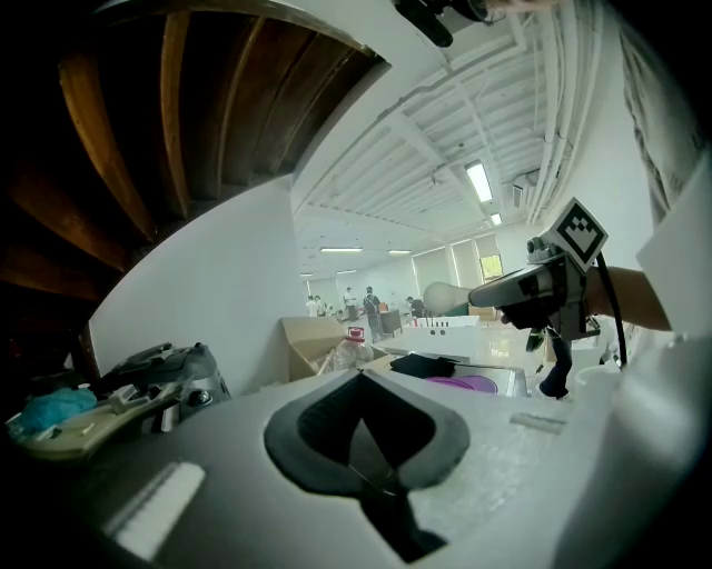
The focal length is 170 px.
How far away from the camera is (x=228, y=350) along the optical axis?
0.990m

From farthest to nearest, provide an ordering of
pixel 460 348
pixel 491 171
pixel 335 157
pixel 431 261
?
pixel 431 261 → pixel 460 348 → pixel 491 171 → pixel 335 157

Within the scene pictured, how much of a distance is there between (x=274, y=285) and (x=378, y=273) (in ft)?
13.087

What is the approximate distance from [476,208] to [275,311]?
147.52 inches

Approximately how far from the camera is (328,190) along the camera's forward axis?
2.052 meters

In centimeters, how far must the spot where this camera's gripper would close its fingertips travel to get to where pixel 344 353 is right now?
92.8

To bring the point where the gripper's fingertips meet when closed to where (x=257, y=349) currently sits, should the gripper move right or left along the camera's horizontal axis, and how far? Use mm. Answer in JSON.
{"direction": "left", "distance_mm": 769}

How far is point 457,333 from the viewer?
2608 mm

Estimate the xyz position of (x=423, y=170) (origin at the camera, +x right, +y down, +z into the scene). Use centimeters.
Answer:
(86.8, -150.0, 183.2)

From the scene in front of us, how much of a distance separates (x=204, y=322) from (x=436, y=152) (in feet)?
8.082

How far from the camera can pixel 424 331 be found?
3.081 meters

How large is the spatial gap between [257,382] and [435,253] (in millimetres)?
4906

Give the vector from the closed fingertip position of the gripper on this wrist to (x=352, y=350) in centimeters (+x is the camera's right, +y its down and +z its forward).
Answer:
(-3.3, 33.1, 84.2)

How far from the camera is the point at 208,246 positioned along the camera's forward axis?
954 mm

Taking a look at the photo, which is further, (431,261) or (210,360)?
(431,261)

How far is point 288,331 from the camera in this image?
4.067 feet

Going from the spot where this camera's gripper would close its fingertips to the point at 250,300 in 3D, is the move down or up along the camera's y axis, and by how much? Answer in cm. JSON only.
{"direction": "down", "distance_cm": 5.9}

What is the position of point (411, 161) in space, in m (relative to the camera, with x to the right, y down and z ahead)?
(0.648, -1.476, 1.663)

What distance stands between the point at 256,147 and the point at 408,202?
2538 mm

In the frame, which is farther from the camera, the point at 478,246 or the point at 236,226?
the point at 478,246

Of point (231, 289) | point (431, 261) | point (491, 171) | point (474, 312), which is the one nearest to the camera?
point (231, 289)

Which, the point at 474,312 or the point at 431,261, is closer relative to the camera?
the point at 474,312

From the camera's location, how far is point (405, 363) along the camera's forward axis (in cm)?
71.1

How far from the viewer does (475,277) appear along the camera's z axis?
4.026 metres

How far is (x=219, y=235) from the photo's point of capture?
3.325 ft

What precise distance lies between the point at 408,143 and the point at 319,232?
242.5cm

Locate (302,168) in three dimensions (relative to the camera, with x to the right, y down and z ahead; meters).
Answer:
(-0.489, -1.066, 1.291)
